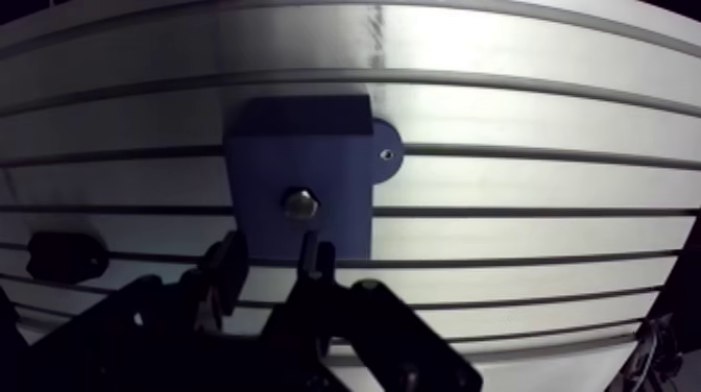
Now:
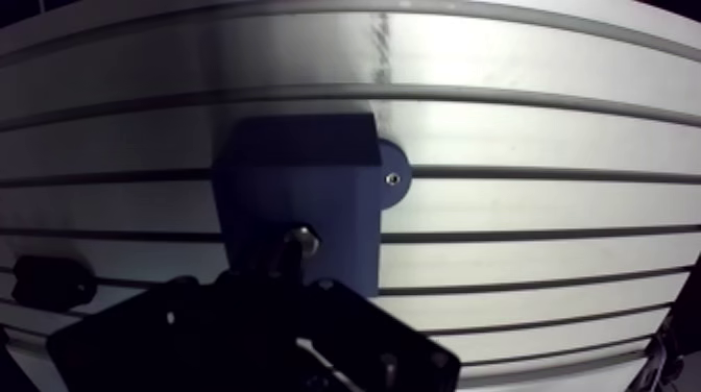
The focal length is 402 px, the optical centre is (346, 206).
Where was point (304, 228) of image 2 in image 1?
[304, 192]
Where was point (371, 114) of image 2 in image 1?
[367, 95]
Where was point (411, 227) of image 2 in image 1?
[402, 201]
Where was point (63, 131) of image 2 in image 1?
[80, 112]
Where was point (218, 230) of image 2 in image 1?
[230, 203]
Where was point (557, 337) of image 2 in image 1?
[547, 315]
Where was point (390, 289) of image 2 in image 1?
[384, 260]
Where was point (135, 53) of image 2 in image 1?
[150, 39]
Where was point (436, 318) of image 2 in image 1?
[428, 291]
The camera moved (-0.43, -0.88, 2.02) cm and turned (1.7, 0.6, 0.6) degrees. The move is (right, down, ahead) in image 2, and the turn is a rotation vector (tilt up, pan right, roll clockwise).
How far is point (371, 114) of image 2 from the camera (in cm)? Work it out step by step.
Same point in image 1: (367, 95)
Lens distortion: small
With the camera's turn undone = (367, 95) rotated by (-1.7, -0.6, -0.6) degrees = (362, 108)
Parallax in x = 362 − 371 = -9 px, too small to triangulate
Depth ≈ 22.0 cm
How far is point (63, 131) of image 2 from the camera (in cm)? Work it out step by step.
Same point in image 1: (80, 112)
Lens distortion: too large to triangulate
Depth ≈ 22.6 cm
